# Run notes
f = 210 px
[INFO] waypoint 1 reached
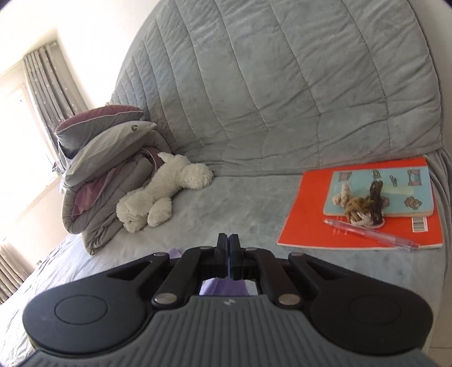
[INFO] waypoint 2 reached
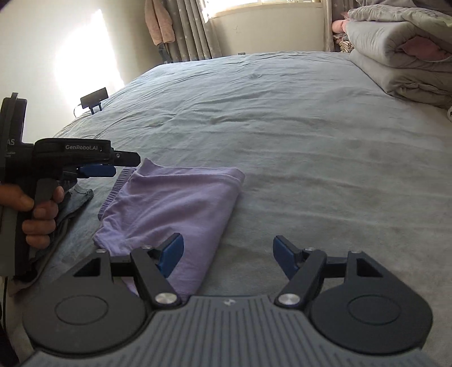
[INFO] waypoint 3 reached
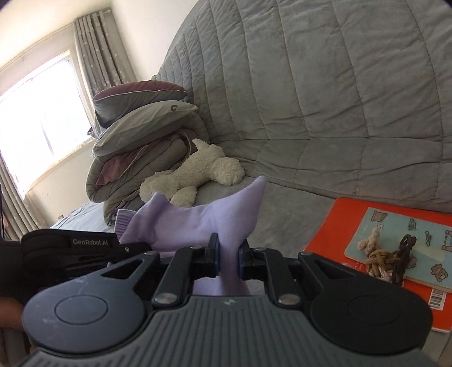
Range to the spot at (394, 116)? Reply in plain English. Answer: Its depth is about 23.1 cm.
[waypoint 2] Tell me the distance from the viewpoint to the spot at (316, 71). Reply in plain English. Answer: It's 68.8 cm away.
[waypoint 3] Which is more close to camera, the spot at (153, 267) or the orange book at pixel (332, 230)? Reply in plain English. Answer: The spot at (153, 267) is closest.
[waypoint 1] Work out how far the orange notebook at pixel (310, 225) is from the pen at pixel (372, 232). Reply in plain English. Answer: About 9.6 cm, straight-line.
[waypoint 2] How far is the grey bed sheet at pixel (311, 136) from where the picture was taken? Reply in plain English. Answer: I'd estimate 33.8 cm.
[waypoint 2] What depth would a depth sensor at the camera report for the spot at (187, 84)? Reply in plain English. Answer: About 84.3 cm.
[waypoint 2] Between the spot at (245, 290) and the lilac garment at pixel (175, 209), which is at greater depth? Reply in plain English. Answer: The lilac garment at pixel (175, 209), by depth.
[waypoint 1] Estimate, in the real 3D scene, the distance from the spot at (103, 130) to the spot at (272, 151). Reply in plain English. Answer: They're about 66.9 cm apart.
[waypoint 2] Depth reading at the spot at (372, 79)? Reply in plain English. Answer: Roughly 55.2 cm from the viewpoint.
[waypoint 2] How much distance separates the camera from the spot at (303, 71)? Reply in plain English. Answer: It's about 70.4 cm away.
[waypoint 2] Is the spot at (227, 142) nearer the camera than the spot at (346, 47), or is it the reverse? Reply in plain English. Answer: That would be the spot at (227, 142).
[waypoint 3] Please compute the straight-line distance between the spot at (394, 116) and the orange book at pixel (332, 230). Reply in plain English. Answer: About 20.4 cm apart.
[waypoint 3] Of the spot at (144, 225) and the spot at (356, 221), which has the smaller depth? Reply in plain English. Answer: That would be the spot at (144, 225).
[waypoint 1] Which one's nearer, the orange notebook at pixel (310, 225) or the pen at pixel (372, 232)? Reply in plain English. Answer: The pen.
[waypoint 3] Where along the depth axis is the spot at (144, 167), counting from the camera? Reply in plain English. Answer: That's 73.9 cm.
